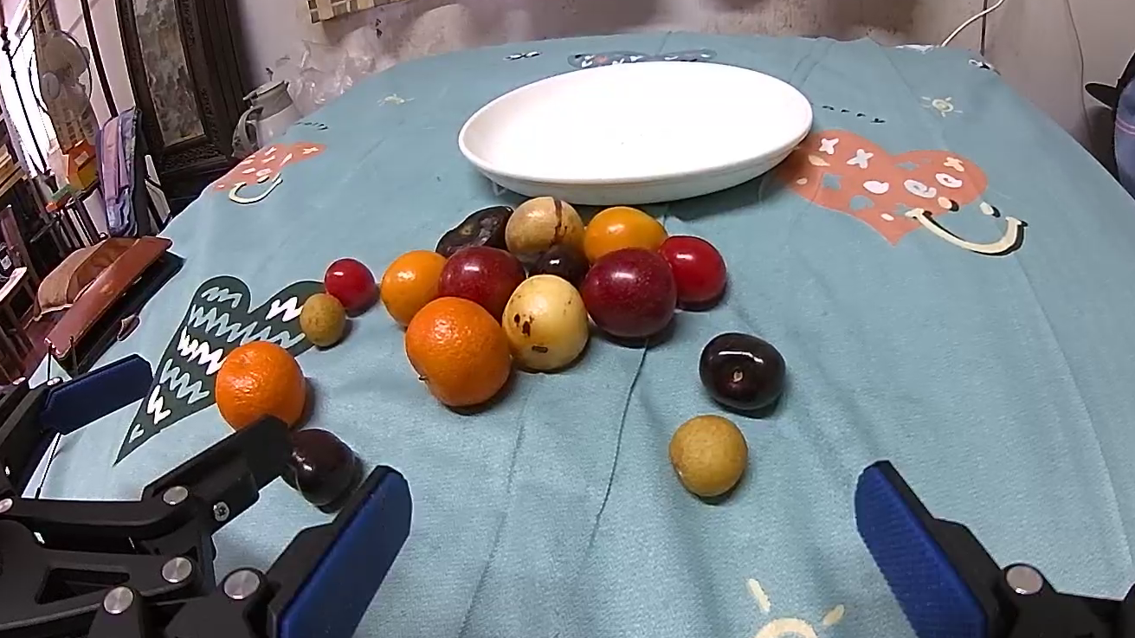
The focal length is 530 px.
**Question:** If a point cloud filter discards everything nearer than a cutoff distance, which of the small yellow fruit near (x=708, y=453) or the small yellow-green fruit near (x=544, y=222) could survive while the other is cut? Format: JSON
**Answer:** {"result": "the small yellow-green fruit"}

**Question:** In a top-to-bottom list of what's in the photo, would the small yellow fruit near (x=708, y=453) be placed after the small yellow-green fruit near (x=544, y=222)? Format: JSON
**Answer:** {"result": "yes"}

**Question:** If you slide a card upward over the picture from the bottom, which of the small yellow fruit near (x=708, y=453) or the small yellow-green fruit near (x=544, y=222) disappears sooner? Format: JSON
**Answer:** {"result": "the small yellow fruit"}

**Question:** In a depth map coloured red for near and blue for far, would the small yellow-green fruit near (x=544, y=222) be redder than the small yellow fruit near (x=708, y=453)? Format: JSON
**Answer:** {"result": "no"}

